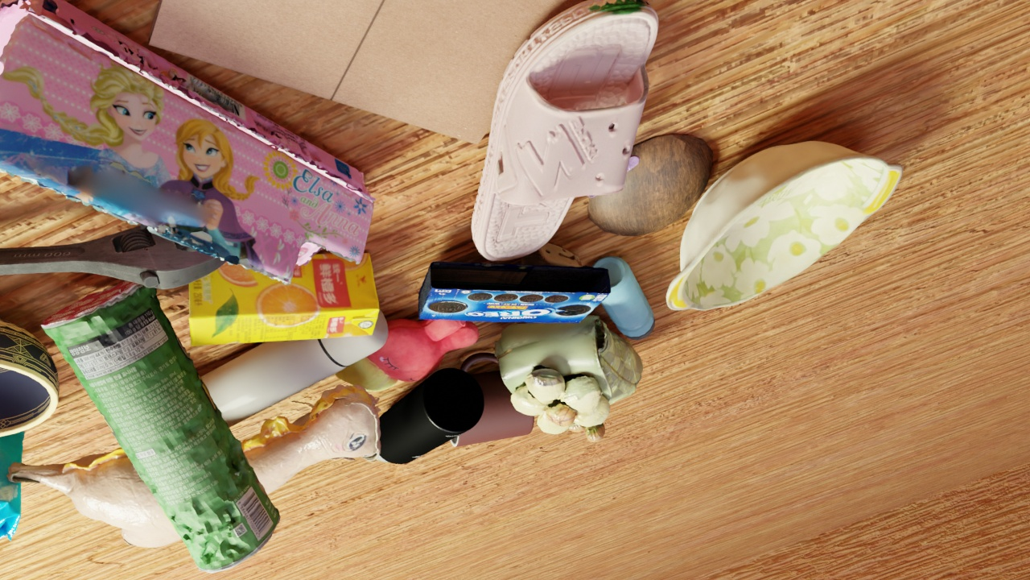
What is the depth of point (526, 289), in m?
0.613
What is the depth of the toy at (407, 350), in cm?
68.2
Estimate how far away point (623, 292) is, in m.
0.700
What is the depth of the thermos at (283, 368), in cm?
64.5
